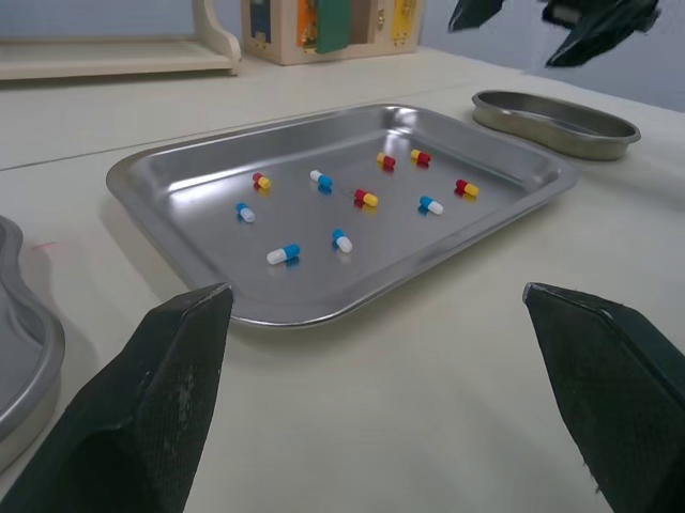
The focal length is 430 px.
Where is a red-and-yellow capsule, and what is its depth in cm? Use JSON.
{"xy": [258, 176], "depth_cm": 32.3}
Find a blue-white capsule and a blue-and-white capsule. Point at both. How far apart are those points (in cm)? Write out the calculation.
Blue-white capsule: pixel (248, 216), depth ≈ 27.9 cm
Blue-and-white capsule: pixel (286, 253), depth ≈ 24.8 cm
Gap in the image plane ≈ 3.8 cm
Depth gap = 27.9 − 24.8 = 3.1 cm
Total distance = √(gap in the image plane² + depth gap²) = √(3.8² + 3.1²) = 4.9 cm
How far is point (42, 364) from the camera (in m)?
0.147
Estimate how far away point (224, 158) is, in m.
0.332
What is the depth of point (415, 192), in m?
0.336
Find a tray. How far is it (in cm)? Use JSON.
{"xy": [182, 189], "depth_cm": 30.6}
